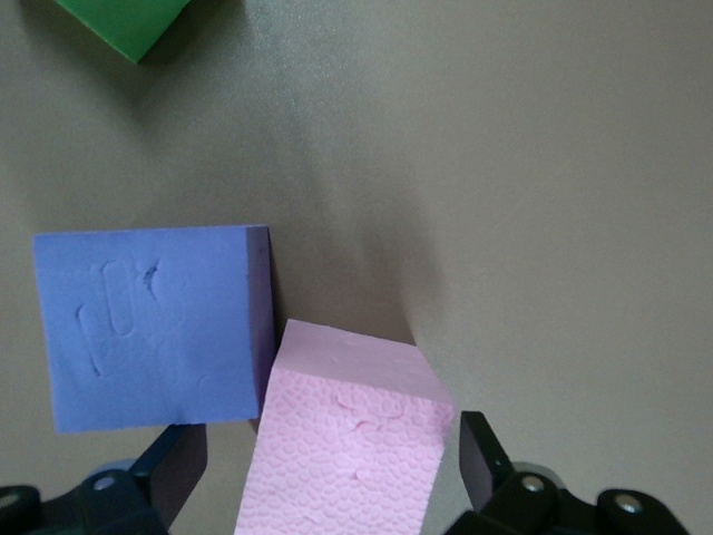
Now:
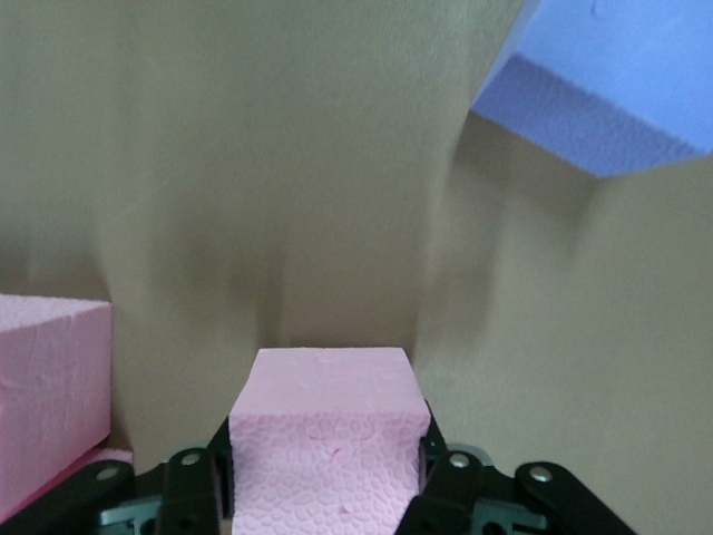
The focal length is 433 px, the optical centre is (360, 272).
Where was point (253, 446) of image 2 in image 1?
moved
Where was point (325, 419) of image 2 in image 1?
moved
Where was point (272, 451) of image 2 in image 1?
moved
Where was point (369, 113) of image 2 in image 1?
[26, 378]
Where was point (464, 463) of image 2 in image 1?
on the gripper
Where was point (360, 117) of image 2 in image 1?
[20, 385]
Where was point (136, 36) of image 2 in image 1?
out of view
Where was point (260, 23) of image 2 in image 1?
out of view
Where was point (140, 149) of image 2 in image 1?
out of view
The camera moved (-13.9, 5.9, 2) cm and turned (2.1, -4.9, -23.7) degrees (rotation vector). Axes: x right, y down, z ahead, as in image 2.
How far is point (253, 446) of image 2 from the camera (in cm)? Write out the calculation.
In image 1: it moved, so can't triangulate
Depth by eye ≈ 12.2 cm
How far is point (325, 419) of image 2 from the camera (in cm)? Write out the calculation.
In image 1: it moved, so can't triangulate
Depth by eye ≈ 12.2 cm
